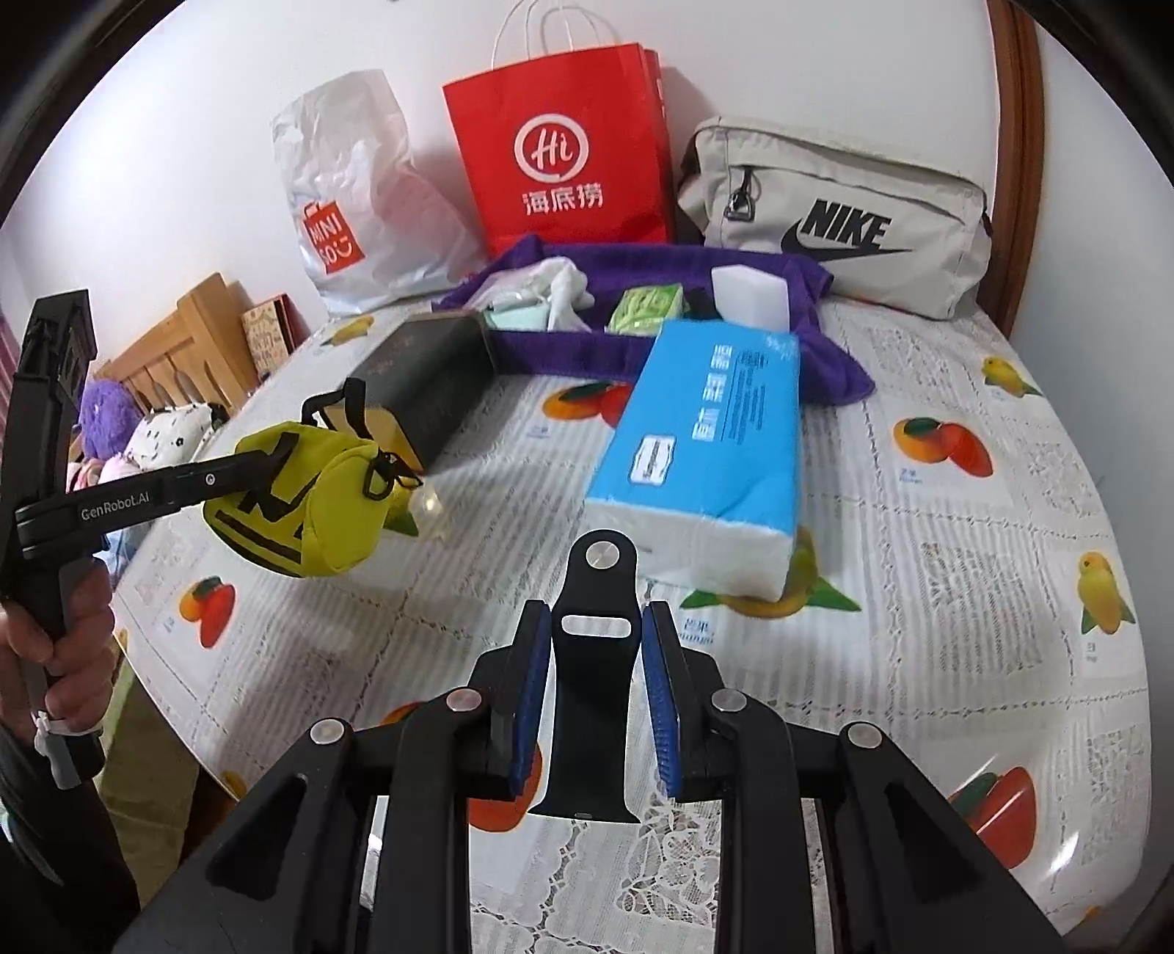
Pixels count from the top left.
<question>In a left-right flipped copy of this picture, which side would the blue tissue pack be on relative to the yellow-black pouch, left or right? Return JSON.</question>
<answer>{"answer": "left"}</answer>
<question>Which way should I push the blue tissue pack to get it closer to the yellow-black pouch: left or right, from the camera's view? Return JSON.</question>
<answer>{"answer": "left"}</answer>
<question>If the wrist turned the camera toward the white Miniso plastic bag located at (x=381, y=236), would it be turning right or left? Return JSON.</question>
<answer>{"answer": "left"}</answer>
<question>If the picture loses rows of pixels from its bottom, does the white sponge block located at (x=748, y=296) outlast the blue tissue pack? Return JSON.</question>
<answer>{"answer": "yes"}</answer>
